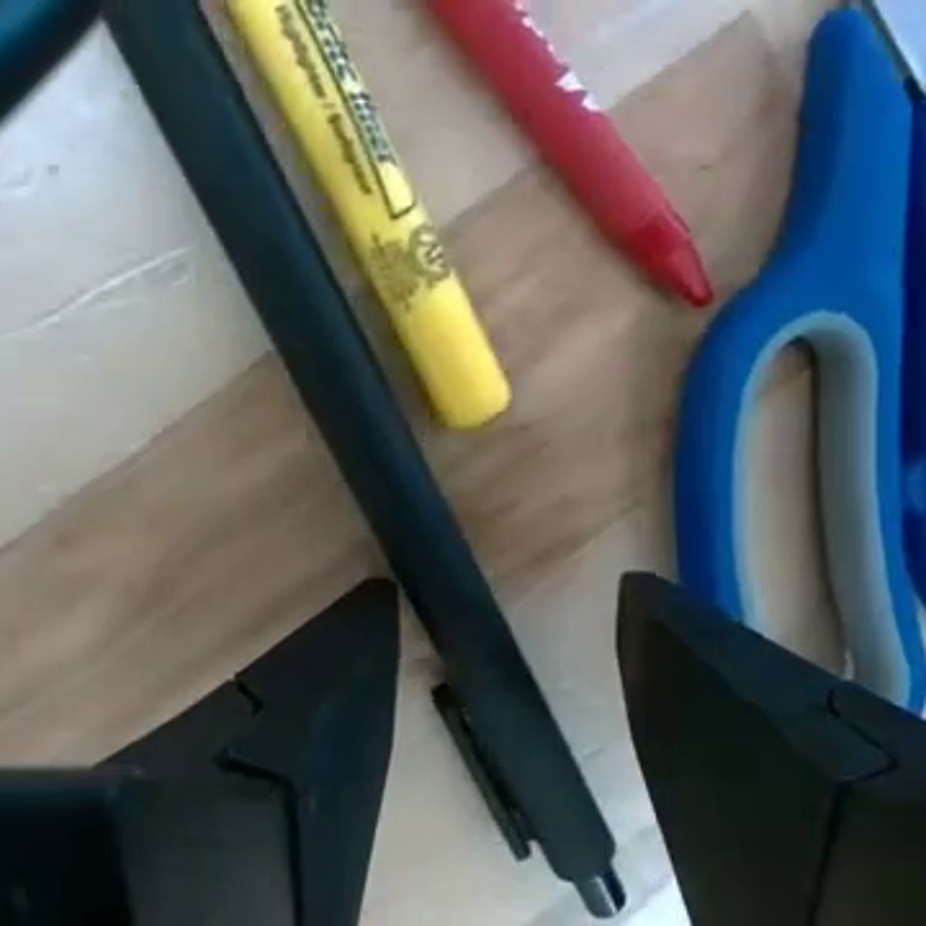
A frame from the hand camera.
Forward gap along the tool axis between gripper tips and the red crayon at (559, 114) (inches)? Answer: 0.5 in forward.
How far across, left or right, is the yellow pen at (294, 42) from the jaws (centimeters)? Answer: Just about 2.5 cm left.
